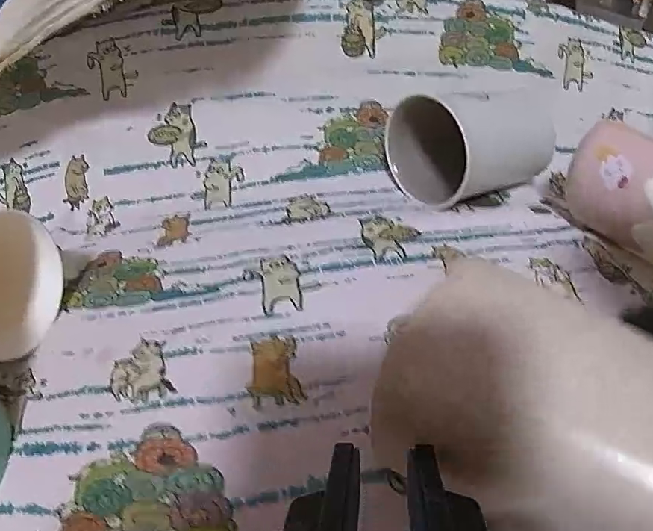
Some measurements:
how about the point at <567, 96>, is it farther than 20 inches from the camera nope
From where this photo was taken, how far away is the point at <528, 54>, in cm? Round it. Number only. 34
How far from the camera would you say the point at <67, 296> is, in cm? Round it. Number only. 25
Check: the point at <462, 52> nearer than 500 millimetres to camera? yep
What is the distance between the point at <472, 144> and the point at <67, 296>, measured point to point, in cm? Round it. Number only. 26
